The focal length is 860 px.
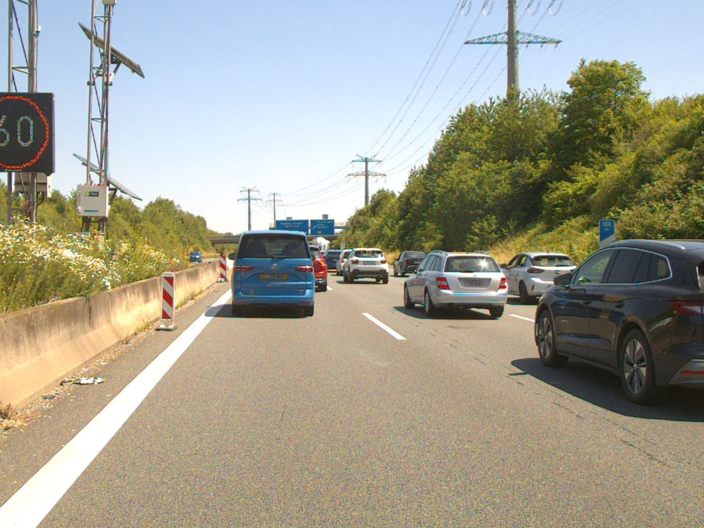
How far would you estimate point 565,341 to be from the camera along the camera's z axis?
10943 mm

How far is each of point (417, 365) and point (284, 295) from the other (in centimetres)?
769

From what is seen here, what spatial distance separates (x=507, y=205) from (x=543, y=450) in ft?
204

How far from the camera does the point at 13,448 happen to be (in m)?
6.39

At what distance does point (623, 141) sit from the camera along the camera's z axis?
5796 centimetres

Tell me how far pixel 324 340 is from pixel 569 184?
4513 cm

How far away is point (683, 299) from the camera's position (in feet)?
27.0

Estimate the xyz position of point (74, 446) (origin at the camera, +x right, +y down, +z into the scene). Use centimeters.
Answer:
(-213, 134, 651)

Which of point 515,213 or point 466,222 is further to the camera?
point 466,222

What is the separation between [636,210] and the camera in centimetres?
3991

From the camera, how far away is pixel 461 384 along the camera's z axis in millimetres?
9752

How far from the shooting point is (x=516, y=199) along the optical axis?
67813 mm

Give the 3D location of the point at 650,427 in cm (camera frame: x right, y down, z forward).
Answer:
(260, 136, 773)

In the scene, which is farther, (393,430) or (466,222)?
(466,222)

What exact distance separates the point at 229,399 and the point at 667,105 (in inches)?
2105

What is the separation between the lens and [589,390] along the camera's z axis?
31.5ft

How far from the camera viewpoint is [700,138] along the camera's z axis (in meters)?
40.6

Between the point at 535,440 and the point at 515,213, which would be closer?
the point at 535,440

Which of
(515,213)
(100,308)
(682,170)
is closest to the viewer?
(100,308)

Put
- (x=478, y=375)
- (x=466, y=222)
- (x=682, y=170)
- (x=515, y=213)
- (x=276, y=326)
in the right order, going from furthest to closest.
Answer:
(x=466, y=222), (x=515, y=213), (x=682, y=170), (x=276, y=326), (x=478, y=375)

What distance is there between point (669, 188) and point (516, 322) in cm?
2357

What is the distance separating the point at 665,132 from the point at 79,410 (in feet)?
144

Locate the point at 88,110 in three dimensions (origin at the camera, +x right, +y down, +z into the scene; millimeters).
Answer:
(-5367, -2979, 17167)
